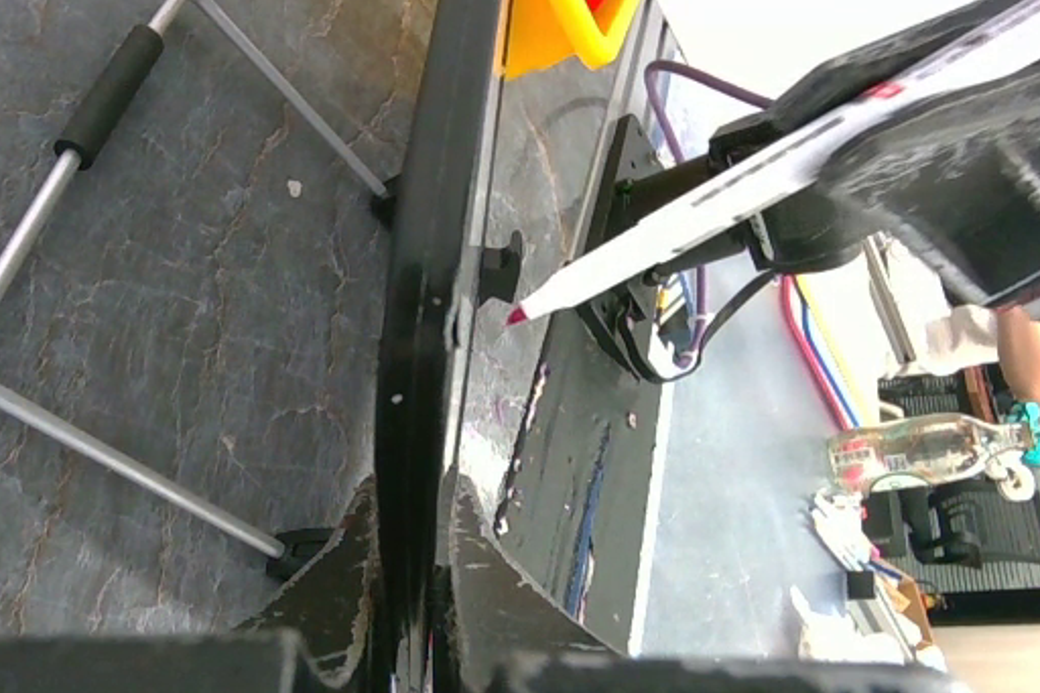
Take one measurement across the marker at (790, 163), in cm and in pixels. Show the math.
True size: about 1.0 cm
Opposite edges: (777, 140), (804, 186)
Apparent size = sqrt((804 - 777)^2 + (186 - 140)^2) = 53 px
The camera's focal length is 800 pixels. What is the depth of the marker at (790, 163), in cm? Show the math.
Distance = focal length * true size / apparent size = 800 * 1.0 / 53 = 15.1 cm
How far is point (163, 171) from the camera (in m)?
0.24
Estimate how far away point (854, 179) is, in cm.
14.5
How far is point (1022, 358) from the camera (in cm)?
137.1
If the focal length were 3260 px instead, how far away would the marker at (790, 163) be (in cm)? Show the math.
Distance = focal length * true size / apparent size = 3260 * 1.0 / 53 = 61.5 cm
